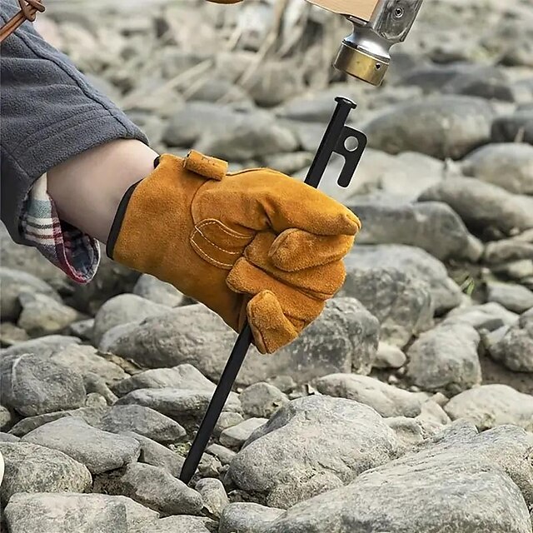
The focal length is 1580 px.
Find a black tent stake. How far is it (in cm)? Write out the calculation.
Pixel: (246, 336)
Edges: (183, 480), (353, 103)
Apparent size = sqrt((353 - 183)^2 + (480 - 103)^2) = 414 px
Real size ≈ 29.1 cm
Depth = focal length * real size / apparent size = 1580 * 29.1 / 414 = 111.1 cm
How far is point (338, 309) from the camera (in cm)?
140.0
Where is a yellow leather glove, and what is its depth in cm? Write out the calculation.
Pixel: (237, 243)
Edges: (122, 203), (342, 278)
Apparent size = sqrt((342 - 122)^2 + (278 - 203)^2) = 232 px
Real size ≈ 16.1 cm
Depth = focal length * real size / apparent size = 1580 * 16.1 / 232 = 109.6 cm
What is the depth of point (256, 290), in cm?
108.9
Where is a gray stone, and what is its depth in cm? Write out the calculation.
Pixel: (217, 341)
Edges: (100, 346), (375, 343)
Apparent size = sqrt((375 - 100)^2 + (346 - 343)^2) = 275 px
Real size ≈ 24.0 cm
Depth = focal length * real size / apparent size = 1580 * 24.0 / 275 = 137.9 cm
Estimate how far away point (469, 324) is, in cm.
153.3
